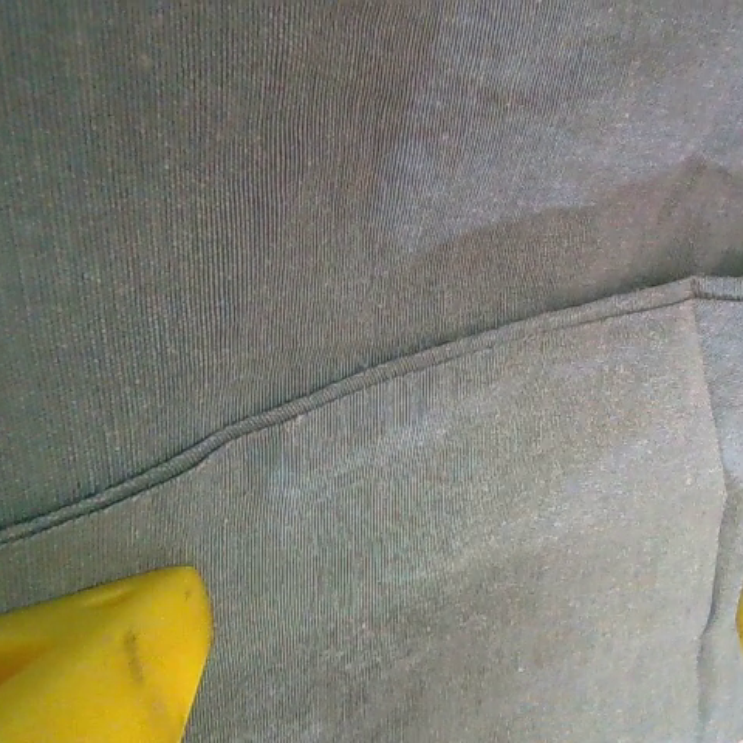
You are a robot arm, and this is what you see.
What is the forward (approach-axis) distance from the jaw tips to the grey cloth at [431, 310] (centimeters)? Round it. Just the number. 2
